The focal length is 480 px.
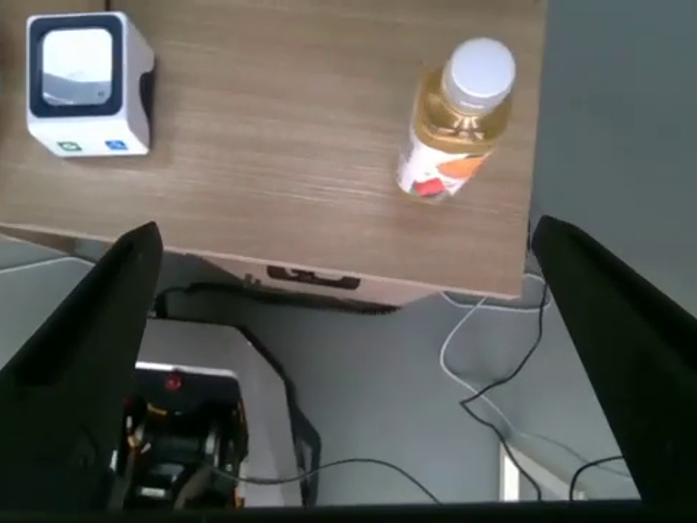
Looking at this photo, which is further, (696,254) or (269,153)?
(696,254)

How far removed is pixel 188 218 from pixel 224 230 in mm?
37

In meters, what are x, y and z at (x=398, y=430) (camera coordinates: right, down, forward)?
(0.118, 0.407, 1.153)

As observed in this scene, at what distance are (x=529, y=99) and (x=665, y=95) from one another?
1.02 m

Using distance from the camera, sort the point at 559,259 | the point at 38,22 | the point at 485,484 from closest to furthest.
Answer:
the point at 559,259, the point at 38,22, the point at 485,484

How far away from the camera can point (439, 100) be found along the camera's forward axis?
302mm

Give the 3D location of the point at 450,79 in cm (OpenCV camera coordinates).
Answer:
(5.9, -10.6, 28.1)

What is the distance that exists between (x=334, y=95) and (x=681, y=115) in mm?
1156

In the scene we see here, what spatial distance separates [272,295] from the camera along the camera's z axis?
3.880 ft

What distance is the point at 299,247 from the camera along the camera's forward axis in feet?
1.46

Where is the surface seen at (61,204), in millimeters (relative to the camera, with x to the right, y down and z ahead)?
(-282, -56, 441)

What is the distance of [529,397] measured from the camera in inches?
46.49

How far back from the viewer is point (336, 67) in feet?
1.54

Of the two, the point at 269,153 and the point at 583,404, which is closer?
the point at 269,153

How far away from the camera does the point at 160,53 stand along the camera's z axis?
46.7 centimetres

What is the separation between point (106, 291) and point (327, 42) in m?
0.45

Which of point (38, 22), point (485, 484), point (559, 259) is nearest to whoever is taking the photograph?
point (559, 259)

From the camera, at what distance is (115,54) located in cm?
39.9

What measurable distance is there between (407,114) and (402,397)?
2.781 ft

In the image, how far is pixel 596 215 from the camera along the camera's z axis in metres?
1.21

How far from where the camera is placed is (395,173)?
45.7 cm

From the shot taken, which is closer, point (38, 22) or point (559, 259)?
point (559, 259)

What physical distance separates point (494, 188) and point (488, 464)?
2.974ft
